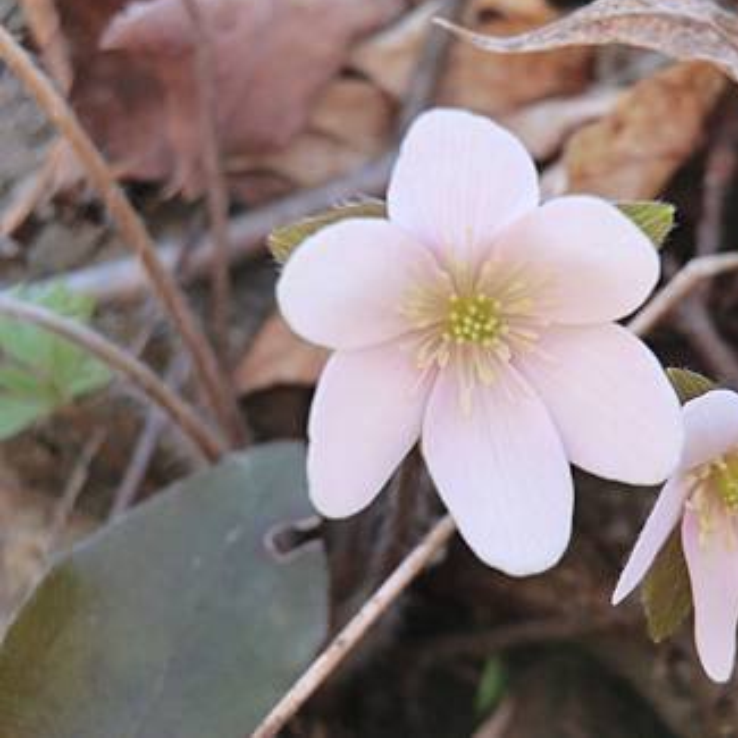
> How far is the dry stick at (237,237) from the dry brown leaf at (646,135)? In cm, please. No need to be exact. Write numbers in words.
three centimetres
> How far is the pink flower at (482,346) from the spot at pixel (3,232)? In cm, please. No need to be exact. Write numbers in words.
five centimetres
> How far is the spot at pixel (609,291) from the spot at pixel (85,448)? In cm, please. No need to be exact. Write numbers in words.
five centimetres
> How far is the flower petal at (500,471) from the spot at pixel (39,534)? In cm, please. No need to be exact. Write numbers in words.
four centimetres
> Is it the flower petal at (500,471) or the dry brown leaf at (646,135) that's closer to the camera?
the flower petal
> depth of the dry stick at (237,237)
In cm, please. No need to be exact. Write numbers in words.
sixteen centimetres
